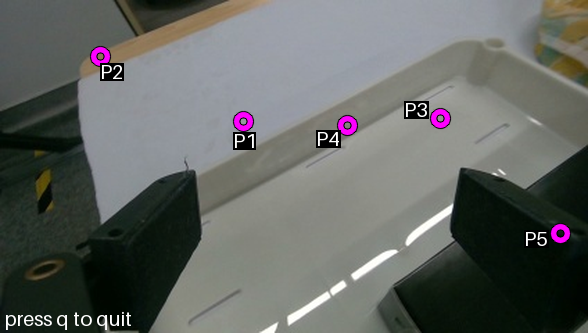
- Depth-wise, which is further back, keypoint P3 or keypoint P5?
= keypoint P3
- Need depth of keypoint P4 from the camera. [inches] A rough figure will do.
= 10
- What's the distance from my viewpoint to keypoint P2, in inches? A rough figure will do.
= 15
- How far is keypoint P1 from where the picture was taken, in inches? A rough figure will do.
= 11
